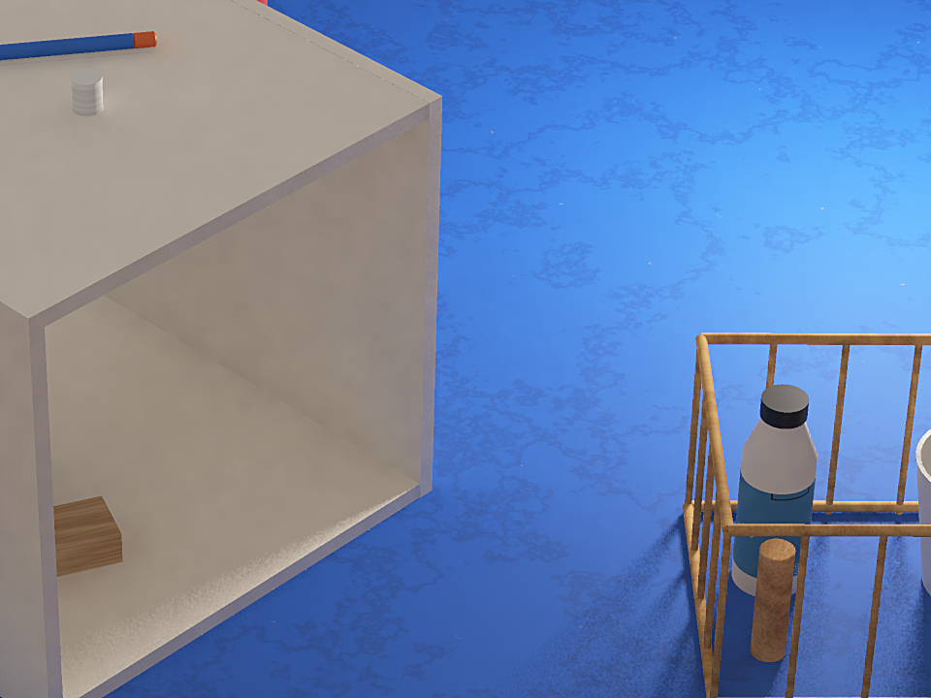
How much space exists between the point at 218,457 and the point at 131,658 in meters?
0.213

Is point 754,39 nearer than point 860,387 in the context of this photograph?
No

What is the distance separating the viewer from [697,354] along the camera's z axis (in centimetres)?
233.3

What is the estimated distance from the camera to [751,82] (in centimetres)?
287.7

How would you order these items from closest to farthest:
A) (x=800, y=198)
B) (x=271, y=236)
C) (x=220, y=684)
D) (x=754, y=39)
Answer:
(x=220, y=684) → (x=271, y=236) → (x=800, y=198) → (x=754, y=39)

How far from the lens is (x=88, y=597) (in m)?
2.323

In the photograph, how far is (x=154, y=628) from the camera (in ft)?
7.546

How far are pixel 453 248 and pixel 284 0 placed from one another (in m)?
0.379

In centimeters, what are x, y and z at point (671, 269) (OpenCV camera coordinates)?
(15.0, -5.8, 266.3)

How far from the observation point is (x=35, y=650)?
2207 mm

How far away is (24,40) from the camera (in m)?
2.305

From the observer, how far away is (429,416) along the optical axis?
2.402 meters

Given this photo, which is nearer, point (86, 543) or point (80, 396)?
point (86, 543)

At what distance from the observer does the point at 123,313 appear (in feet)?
8.460

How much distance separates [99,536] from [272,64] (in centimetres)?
32.2

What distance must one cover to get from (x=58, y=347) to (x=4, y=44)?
1.013 feet

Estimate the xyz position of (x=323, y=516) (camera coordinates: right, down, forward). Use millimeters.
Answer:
(-93, 109, 2397)
